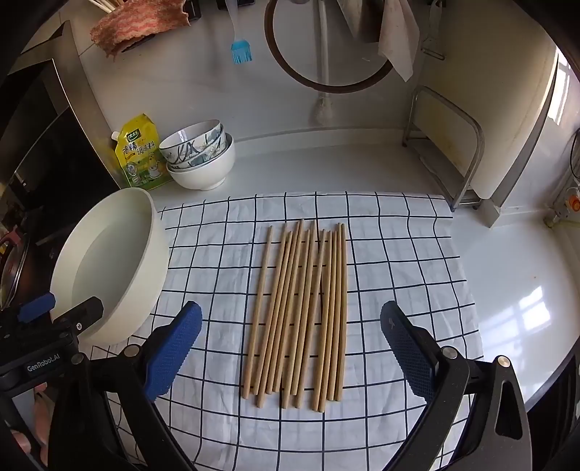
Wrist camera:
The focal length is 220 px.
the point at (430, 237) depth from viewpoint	11.7 inches
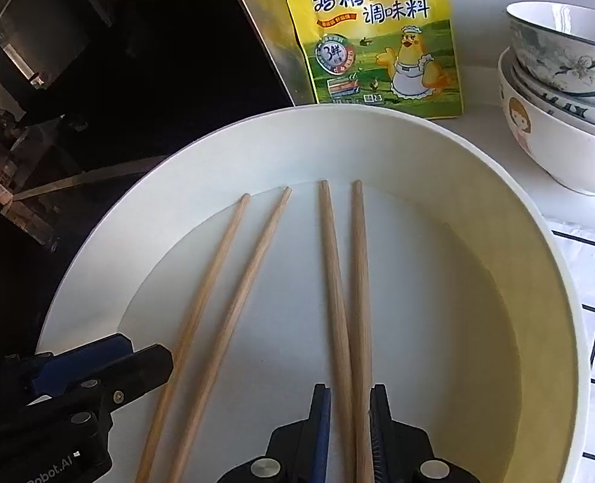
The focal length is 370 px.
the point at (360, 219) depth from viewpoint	8.4 inches
